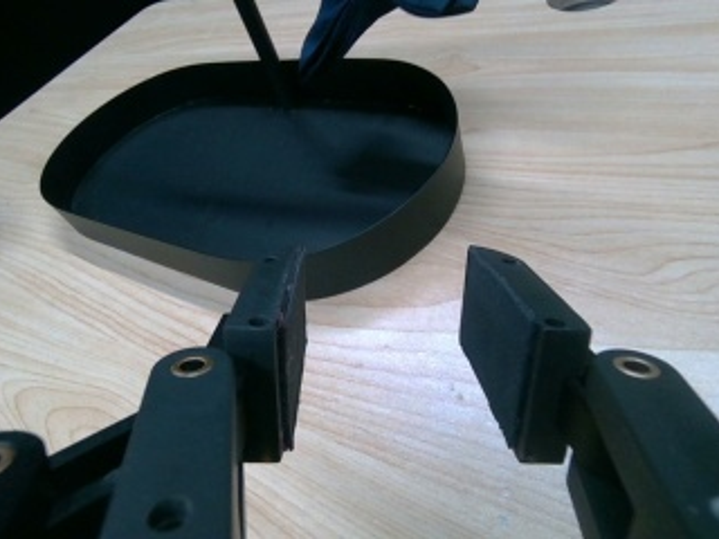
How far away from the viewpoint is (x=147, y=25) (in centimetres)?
57.2

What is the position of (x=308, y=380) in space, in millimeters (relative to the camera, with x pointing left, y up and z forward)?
(20, -45, 195)

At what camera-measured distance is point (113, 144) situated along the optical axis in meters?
0.382

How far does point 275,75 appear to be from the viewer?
31.2 centimetres

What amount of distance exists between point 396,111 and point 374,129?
1.8 centimetres

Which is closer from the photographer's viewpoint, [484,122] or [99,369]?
[99,369]

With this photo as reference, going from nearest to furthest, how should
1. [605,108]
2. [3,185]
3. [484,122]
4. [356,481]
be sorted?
[356,481], [605,108], [484,122], [3,185]

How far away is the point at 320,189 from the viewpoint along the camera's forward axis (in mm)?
269

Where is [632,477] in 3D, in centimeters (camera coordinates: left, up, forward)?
(-3.1, -2.4, 5.6)

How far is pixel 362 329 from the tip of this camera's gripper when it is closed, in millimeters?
94

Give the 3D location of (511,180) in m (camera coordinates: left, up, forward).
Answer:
(-0.072, 0.042, 0.234)

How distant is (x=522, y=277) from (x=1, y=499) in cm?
8.1

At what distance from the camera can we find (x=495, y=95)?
28.1cm

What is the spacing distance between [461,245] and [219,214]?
0.470 feet

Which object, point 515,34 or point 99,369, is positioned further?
point 515,34

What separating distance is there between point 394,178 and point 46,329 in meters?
0.208

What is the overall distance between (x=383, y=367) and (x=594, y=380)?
0.125 metres

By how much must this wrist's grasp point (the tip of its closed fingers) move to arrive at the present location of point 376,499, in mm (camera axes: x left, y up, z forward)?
(0, -69, 47)

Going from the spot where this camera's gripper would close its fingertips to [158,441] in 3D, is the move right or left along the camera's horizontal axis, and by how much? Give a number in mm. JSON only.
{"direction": "left", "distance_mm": 29}

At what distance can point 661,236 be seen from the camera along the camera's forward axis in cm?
19.2

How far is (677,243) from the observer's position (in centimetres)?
18.9

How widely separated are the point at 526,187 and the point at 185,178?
214mm

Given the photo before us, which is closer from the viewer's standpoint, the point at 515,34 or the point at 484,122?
the point at 484,122

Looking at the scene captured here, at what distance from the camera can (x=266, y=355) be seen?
74 millimetres

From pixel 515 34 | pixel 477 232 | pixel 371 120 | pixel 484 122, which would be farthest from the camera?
pixel 515 34

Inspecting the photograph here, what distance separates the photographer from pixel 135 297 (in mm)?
259

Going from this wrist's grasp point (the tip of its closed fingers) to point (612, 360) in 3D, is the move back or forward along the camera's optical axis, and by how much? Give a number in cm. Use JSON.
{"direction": "back", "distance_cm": 4.2}
